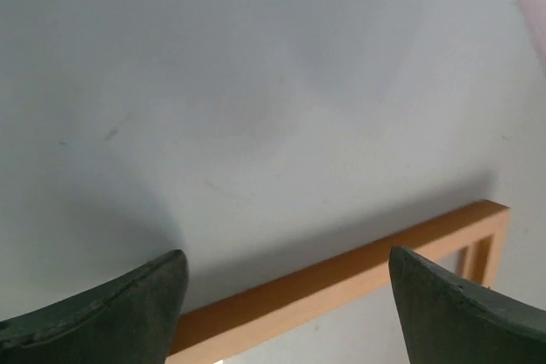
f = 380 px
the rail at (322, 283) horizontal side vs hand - right
